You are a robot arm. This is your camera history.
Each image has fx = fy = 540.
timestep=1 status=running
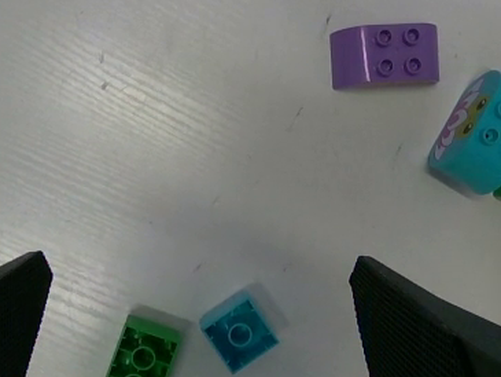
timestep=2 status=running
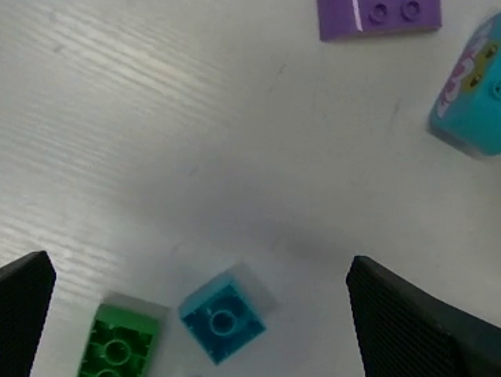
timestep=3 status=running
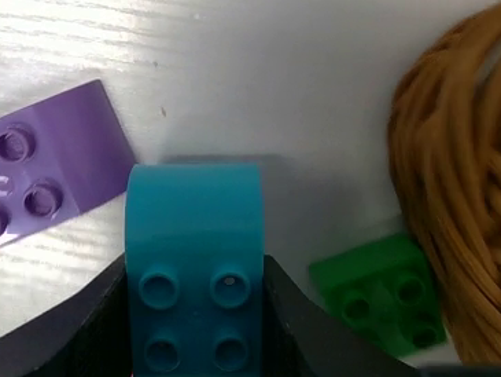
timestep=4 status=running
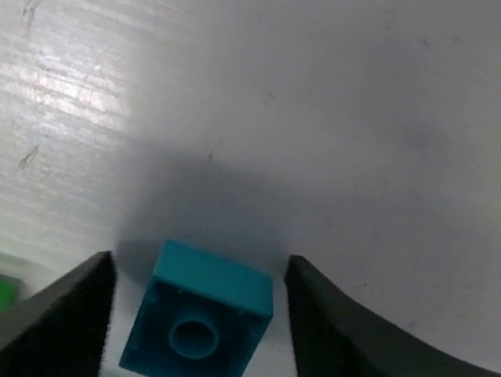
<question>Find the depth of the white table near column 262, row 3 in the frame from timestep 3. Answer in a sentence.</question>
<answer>The white table near column 262, row 3 in the frame from timestep 3 lies at roughly 15.0 centimetres from the camera.</answer>
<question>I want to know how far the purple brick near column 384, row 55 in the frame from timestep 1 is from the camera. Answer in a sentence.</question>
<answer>The purple brick near column 384, row 55 in the frame from timestep 1 sits 29.8 centimetres from the camera.</answer>
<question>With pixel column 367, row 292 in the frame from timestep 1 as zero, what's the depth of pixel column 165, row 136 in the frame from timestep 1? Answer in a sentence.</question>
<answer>Depth-wise, pixel column 165, row 136 in the frame from timestep 1 exceeds pixel column 367, row 292 in the frame from timestep 1 by 16.4 centimetres.</answer>
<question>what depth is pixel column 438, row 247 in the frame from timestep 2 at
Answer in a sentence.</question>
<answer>Pixel column 438, row 247 in the frame from timestep 2 has a depth from the camera of 29.3 centimetres.</answer>
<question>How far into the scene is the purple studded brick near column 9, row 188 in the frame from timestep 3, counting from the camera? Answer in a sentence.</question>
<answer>The range from the camera to the purple studded brick near column 9, row 188 in the frame from timestep 3 is 13.5 centimetres.</answer>
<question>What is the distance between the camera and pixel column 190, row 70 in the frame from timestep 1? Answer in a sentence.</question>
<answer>The depth of pixel column 190, row 70 in the frame from timestep 1 is 30.1 centimetres.</answer>
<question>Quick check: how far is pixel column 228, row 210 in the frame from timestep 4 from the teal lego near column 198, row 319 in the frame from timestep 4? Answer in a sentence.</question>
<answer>The segment joining pixel column 228, row 210 in the frame from timestep 4 and the teal lego near column 198, row 319 in the frame from timestep 4 has a length of 3.0 centimetres.</answer>
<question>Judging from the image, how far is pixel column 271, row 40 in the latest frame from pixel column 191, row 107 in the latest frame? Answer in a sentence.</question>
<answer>From pixel column 271, row 40 in the latest frame to pixel column 191, row 107 in the latest frame it is 2.5 centimetres.</answer>
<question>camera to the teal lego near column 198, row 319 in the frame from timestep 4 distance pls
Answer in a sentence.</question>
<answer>By my estimate, the teal lego near column 198, row 319 in the frame from timestep 4 is 13.8 centimetres from the camera.</answer>
